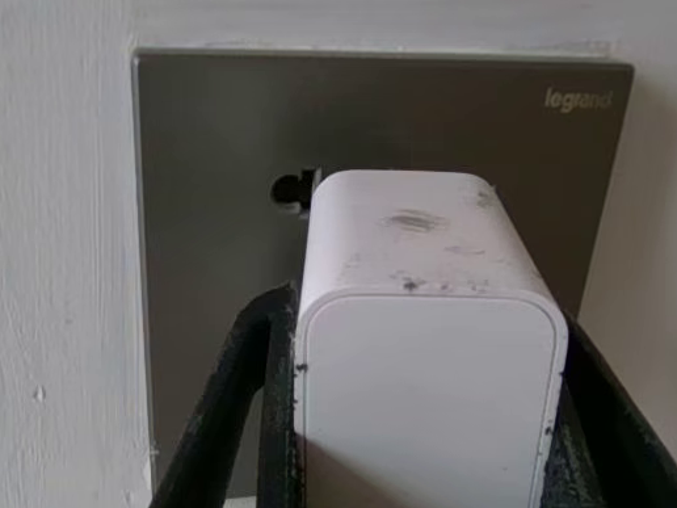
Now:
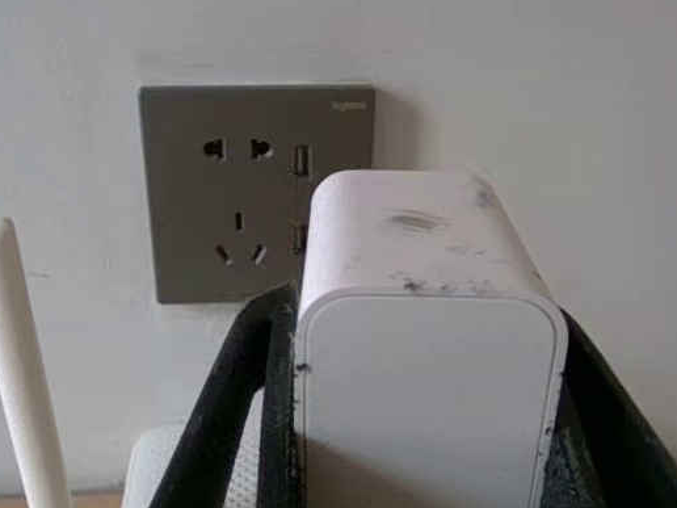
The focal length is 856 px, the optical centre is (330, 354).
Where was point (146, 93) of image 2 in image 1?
[147, 60]
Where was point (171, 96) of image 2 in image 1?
[207, 63]
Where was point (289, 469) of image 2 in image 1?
on the gripper
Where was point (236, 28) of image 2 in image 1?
out of view
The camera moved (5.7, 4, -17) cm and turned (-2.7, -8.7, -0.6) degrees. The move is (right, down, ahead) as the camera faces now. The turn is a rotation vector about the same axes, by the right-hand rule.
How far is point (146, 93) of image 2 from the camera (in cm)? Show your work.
In image 1: (147, 60)
Lens distortion: small
Without the rotation = (147, 60) rotated by (2.7, 8.7, 0.6) degrees = (281, 19)
Shift in x = 281 - 146 = 135 px
Pixels from centre = 281 - 330 = -49 px
Depth = (focal length · move right - pixels from centre · move ahead) / shift = (856 · 5.7 - (-49) · (-17)) / 135 = (4879.2 - 833) / 135 = 4046.2 / 135 = 30.0 cm
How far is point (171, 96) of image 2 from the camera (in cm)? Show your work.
In image 1: (207, 63)
Lens distortion: small
Without the rotation = (207, 63) rotated by (2.7, 8.7, 0.6) degrees = (340, 20)
Shift in x = 340 - 171 = 169 px
Pixels from centre = 340 - 330 = 10 px
Depth = (focal length · move right - pixels from centre · move ahead) / shift = (856 · 5.7 - 10 · (-17)) / 169 = (4879.2 - (-170)) / 169 = 5049.2 / 169 = 29.9 cm
